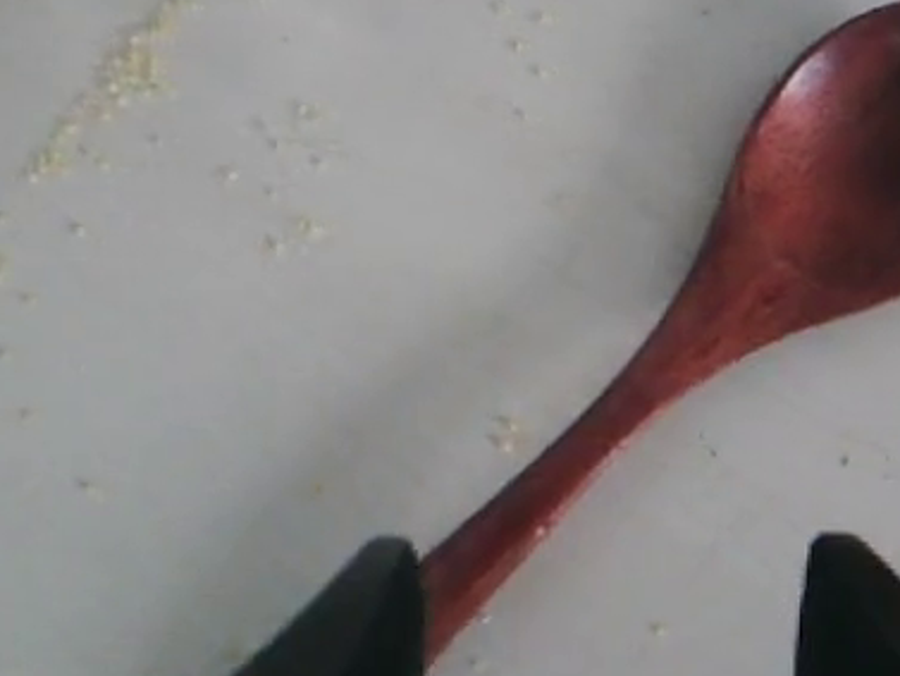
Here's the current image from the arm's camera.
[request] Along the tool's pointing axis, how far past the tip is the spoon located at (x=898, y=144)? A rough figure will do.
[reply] 0.09 m.
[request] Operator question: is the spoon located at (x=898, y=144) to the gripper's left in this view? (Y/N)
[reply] N.
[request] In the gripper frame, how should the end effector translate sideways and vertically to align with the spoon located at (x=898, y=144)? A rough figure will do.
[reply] Right 0.05 m, up 0.03 m.
